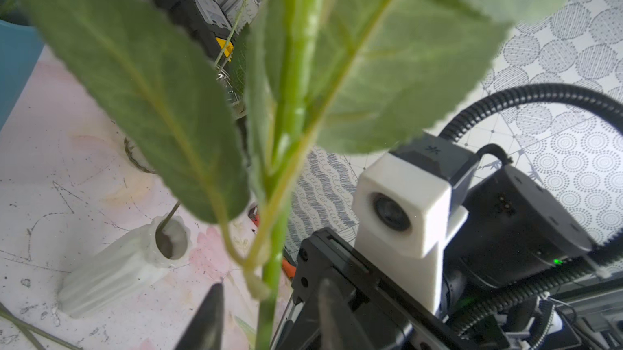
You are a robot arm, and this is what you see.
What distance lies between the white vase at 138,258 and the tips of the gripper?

Roughly 22.2 cm.

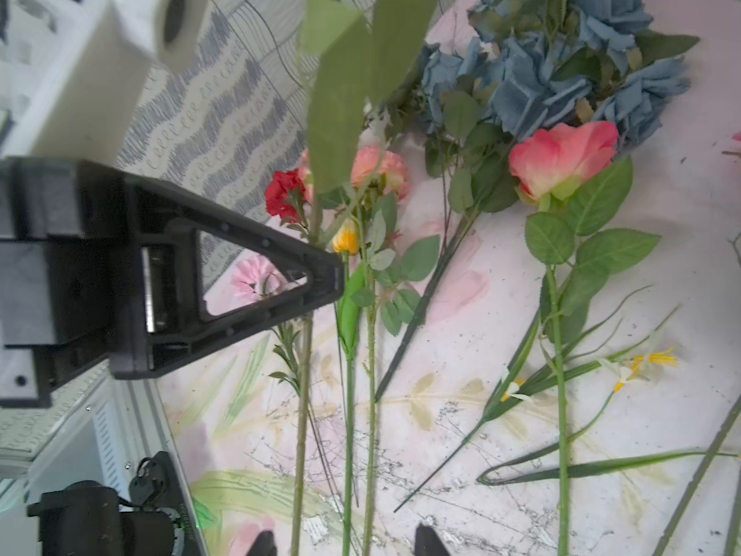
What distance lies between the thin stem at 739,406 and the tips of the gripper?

Roughly 28.8 cm.

